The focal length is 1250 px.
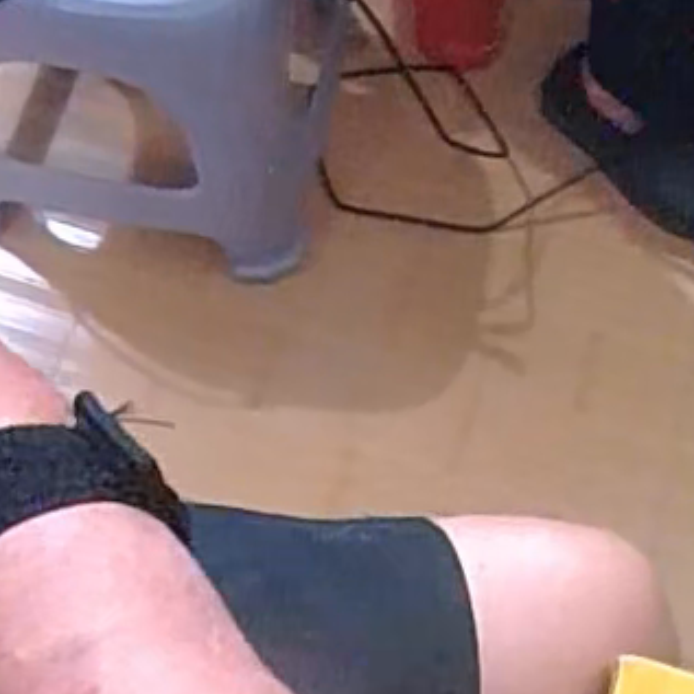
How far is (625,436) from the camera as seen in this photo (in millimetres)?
990

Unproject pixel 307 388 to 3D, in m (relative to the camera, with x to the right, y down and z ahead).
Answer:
(-0.032, 0.034, 1.041)

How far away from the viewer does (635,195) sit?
1.101 m

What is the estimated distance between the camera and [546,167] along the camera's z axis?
1.122m

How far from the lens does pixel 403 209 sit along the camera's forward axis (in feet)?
3.721

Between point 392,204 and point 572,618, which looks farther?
point 392,204

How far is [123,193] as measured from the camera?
40.03 inches

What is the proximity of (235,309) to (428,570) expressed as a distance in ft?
2.050

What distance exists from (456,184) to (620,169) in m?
0.149

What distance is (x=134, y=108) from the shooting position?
1.193 metres

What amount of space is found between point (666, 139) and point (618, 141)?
0.043 m

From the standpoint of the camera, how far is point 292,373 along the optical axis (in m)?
1.050

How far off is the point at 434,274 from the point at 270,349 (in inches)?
6.46

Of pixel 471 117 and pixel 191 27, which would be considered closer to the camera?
pixel 191 27

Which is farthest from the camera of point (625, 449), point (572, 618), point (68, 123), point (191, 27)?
point (68, 123)

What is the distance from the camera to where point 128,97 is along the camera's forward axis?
3.906 feet

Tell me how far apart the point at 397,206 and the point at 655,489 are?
13.95 inches

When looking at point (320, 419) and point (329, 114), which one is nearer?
point (320, 419)

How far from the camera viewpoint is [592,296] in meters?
1.078

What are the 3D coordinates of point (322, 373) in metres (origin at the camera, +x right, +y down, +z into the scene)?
(-0.020, 0.022, 1.051)

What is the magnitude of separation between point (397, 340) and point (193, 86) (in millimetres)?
295

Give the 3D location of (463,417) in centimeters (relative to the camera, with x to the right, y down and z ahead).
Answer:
(9.6, 5.8, 102.9)

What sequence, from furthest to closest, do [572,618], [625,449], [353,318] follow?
1. [353,318]
2. [625,449]
3. [572,618]
